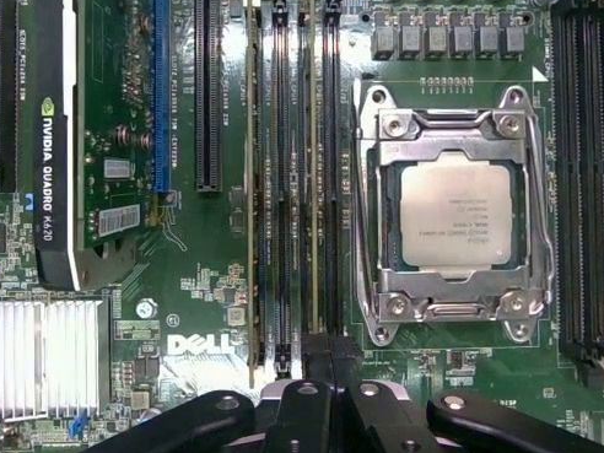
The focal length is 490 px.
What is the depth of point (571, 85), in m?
0.195
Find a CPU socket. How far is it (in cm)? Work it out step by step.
Pixel: (453, 242)
Opposite edges: (454, 109), (454, 319)
Size in the image = 319 - 109 = 210 px
Physical size ≈ 8.2 cm
Distance from the camera = focal length · physical size / size in the image = 490 · 8.2 / 210 = 19.1 cm
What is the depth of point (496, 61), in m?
0.197
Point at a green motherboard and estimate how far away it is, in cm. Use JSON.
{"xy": [178, 199], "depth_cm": 19.3}
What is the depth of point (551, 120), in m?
0.197
